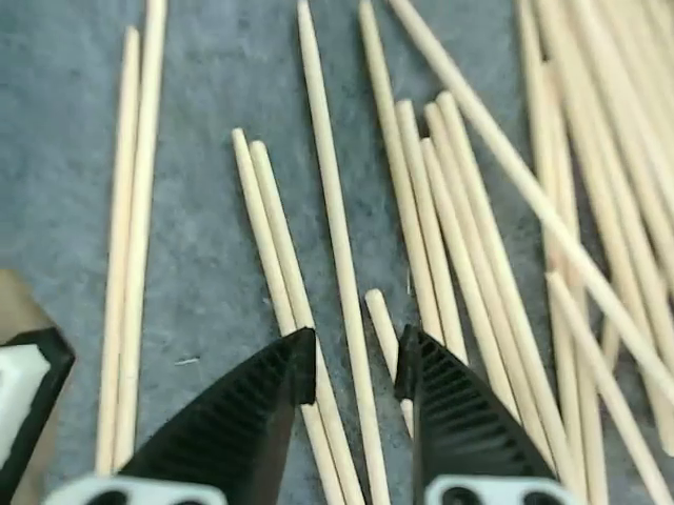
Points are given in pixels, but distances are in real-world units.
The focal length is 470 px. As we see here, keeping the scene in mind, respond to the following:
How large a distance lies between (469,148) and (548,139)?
0.086 feet

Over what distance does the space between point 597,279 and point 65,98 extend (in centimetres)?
18.4

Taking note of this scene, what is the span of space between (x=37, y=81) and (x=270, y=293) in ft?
0.35

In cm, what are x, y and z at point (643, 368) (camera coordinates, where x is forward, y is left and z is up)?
(15.3, -9.5, -3.7)

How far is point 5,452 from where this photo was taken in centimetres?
14.6

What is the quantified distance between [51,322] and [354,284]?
0.10m

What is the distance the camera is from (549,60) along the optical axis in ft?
0.52

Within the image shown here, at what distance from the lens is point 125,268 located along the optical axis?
0.507 feet

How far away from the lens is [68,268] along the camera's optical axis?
0.515 ft

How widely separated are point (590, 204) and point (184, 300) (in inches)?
5.41

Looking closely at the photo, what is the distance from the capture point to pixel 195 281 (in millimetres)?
157

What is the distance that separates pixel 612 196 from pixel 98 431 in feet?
0.60

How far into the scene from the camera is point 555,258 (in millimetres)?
155

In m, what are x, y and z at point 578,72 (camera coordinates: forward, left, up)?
(0.156, -0.075, 0.059)

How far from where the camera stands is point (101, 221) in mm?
158

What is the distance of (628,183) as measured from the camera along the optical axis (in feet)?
0.51

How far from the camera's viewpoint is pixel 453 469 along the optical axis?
3.15 inches

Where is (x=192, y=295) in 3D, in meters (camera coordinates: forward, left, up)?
(0.157, 0.052, -0.014)
